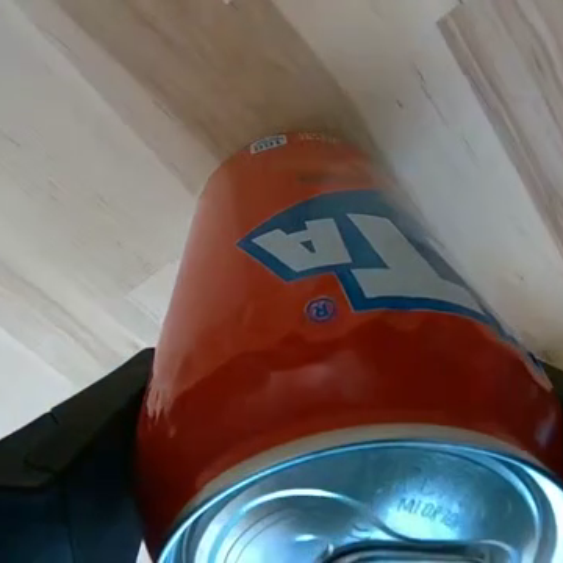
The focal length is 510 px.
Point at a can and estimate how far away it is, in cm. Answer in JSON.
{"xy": [352, 437], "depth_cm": 6.0}
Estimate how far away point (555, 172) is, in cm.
16.9
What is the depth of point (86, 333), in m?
0.189
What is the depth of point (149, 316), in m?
0.187
